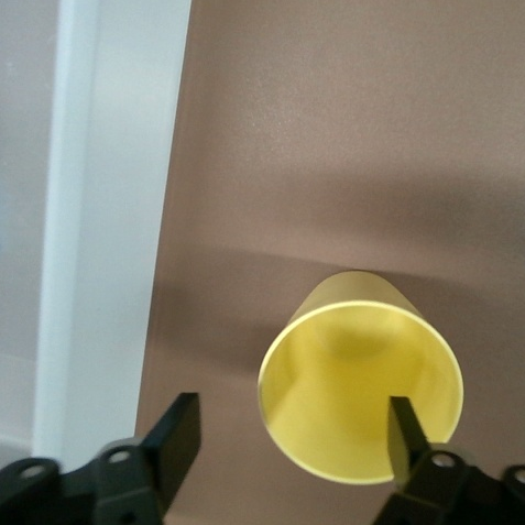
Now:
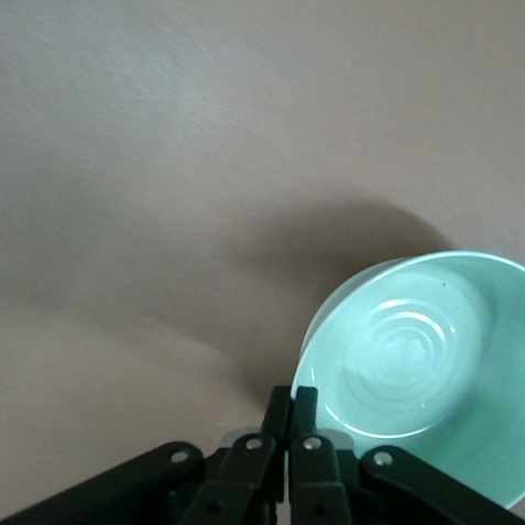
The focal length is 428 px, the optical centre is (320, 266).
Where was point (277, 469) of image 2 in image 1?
on the gripper
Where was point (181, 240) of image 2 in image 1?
out of view
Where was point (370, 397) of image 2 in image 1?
out of view
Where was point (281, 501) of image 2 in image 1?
on the gripper
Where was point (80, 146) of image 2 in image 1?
[480, 22]
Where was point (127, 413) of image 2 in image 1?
out of view
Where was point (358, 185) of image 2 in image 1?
out of view
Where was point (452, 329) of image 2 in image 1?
out of view
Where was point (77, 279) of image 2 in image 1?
[500, 148]
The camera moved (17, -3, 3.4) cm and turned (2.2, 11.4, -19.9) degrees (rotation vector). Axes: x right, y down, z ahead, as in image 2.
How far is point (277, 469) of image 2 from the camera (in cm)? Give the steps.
Match in image 1: it moves with the camera, so can't triangulate
Estimated depth: about 12.2 cm
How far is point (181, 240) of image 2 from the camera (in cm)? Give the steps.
Match in image 1: out of view, so can't triangulate
Estimated depth: about 19.2 cm
